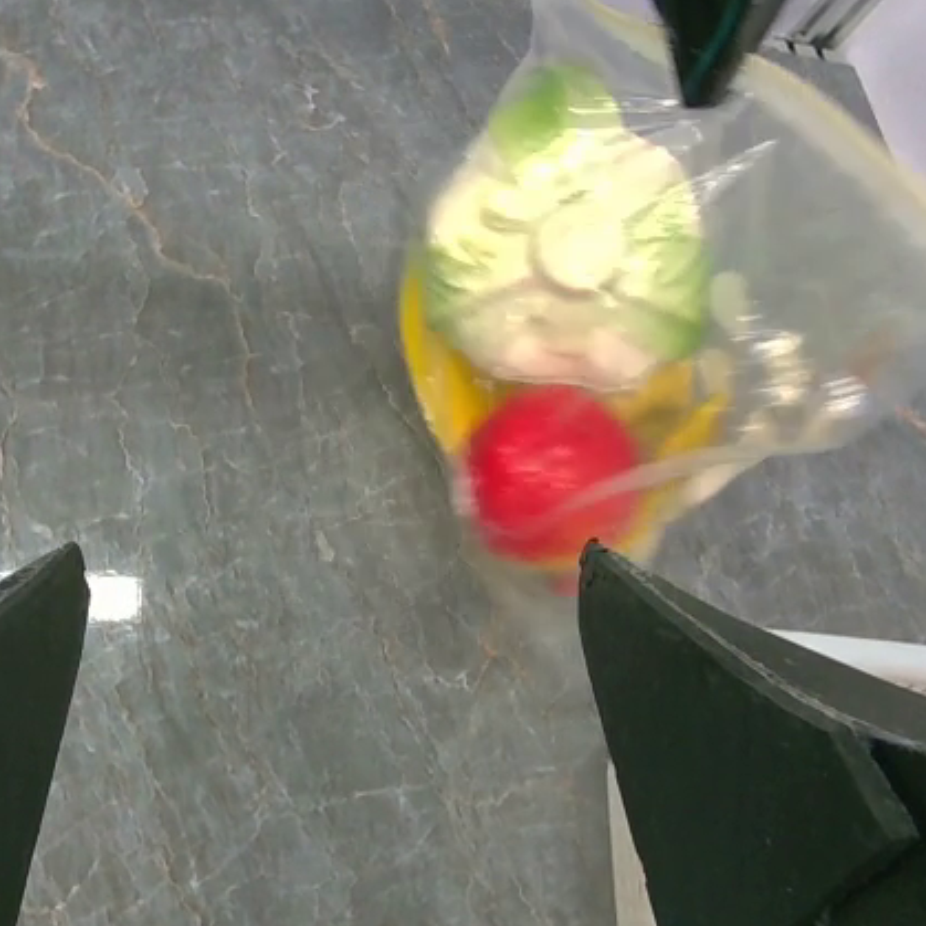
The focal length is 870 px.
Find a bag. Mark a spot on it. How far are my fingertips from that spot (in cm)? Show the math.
Where the fingertips would meet: pixel (331, 577), depth ≈ 14.9 cm
Bag: pixel (664, 295), depth ≈ 33.2 cm
Forward = object depth - fingertip depth = 33.2 - 14.9 = 18.3 cm
Right of the fingertips ≈ 12.6 cm
Down from the fingertips ≈ -8.3 cm
Straight-line distance = √(forward² + right² + down²) = √(18.3² + 12.6² + (-8.3)²) = 23.7 cm
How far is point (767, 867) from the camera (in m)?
0.085
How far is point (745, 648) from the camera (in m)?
0.099
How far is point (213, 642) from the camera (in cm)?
39.1
